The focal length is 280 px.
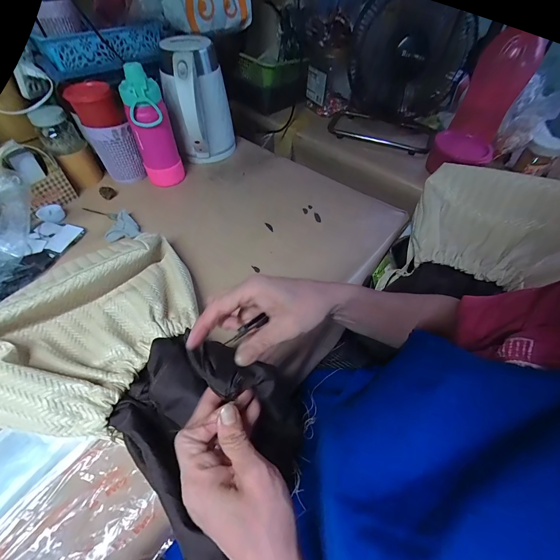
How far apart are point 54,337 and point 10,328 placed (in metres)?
0.05

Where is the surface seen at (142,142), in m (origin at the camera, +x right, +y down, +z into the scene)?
(-0.268, -0.268, 0.554)

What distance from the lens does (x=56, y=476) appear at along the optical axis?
29.8 cm

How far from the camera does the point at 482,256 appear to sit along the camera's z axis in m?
0.48

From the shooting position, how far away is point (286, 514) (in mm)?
190

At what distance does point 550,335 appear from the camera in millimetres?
212

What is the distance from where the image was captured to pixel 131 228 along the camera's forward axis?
0.52 meters

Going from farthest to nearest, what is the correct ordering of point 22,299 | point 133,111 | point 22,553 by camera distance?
point 133,111 > point 22,299 > point 22,553

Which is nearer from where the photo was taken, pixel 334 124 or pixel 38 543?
pixel 38 543

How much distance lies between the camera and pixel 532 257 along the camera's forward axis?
44.3 cm

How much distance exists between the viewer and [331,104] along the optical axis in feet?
2.92

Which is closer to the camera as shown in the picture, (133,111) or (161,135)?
(133,111)

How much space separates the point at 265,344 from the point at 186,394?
0.12 m

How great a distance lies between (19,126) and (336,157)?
71.6cm

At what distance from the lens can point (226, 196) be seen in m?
0.61

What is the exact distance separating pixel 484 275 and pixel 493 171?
7.95 inches

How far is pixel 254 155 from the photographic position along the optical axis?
2.256 feet

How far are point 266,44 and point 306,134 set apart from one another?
0.31m

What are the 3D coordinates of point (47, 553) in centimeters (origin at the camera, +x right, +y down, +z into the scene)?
(-20.9, 24.6, 25.5)

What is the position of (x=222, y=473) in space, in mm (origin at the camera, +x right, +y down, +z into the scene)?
(-42, 140, 205)

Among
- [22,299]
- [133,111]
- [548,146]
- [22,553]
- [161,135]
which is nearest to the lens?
[22,553]

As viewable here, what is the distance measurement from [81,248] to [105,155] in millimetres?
212

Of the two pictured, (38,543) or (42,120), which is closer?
(38,543)
